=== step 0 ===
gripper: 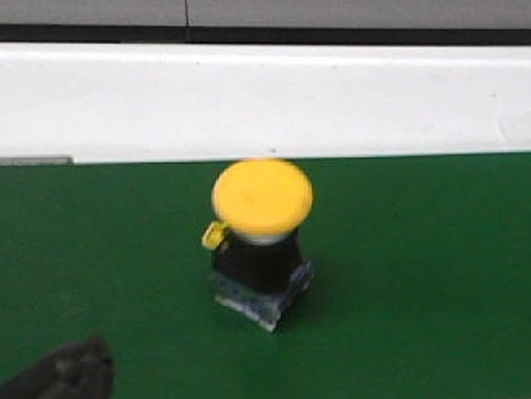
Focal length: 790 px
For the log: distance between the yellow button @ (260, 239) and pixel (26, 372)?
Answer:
0.207 meters
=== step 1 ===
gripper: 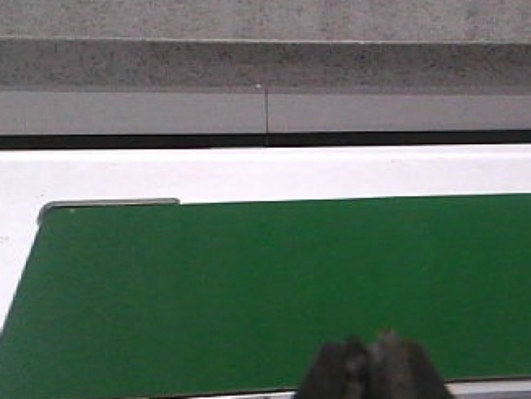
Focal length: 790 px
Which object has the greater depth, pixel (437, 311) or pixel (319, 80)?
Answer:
pixel (319, 80)
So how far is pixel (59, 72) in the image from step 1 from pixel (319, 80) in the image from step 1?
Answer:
0.195 meters
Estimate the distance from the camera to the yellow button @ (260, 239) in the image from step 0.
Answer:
0.303 meters
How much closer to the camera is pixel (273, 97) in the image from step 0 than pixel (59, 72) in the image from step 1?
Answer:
0.083 meters
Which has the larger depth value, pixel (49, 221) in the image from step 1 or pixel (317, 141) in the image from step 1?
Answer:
pixel (317, 141) in the image from step 1
